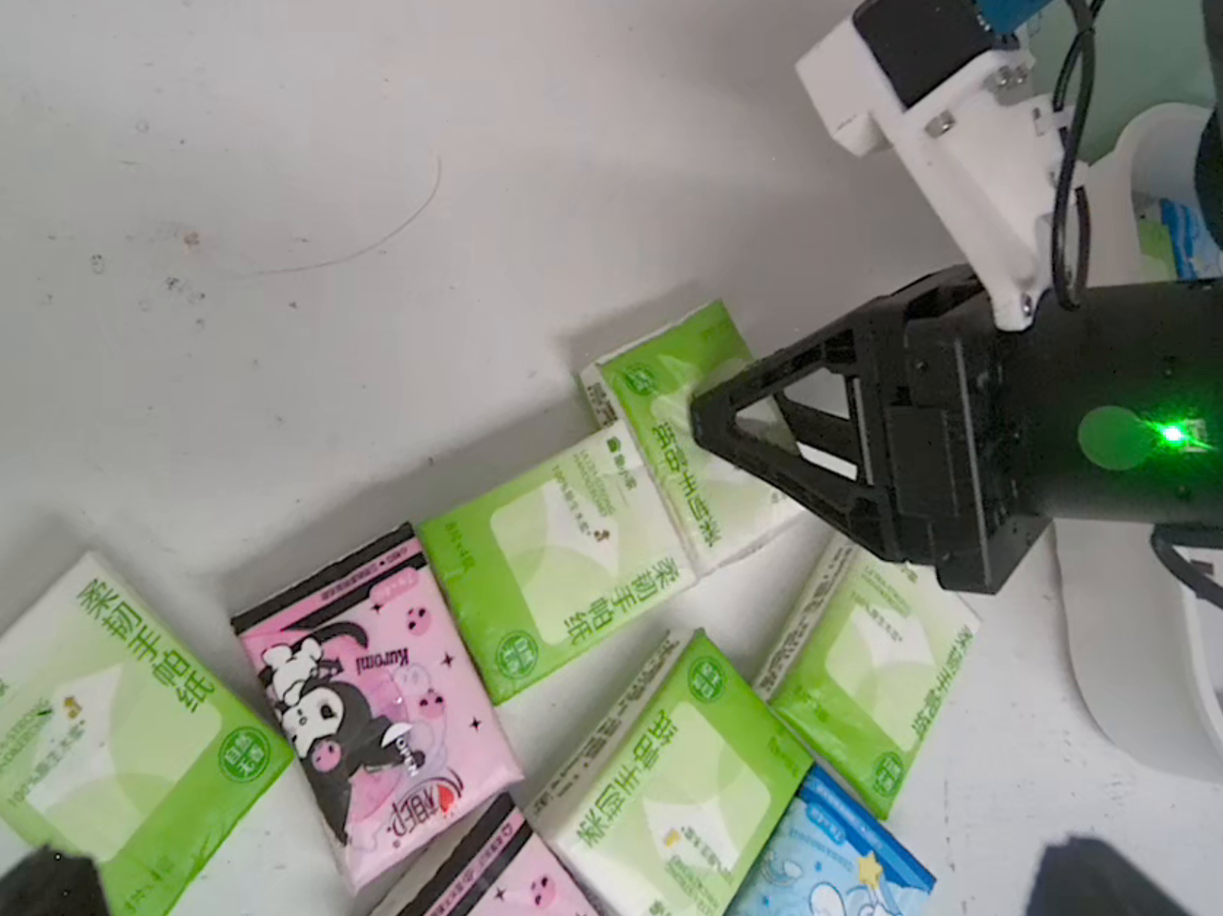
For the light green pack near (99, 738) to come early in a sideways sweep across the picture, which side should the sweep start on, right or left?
left
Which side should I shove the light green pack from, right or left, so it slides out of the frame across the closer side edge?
right
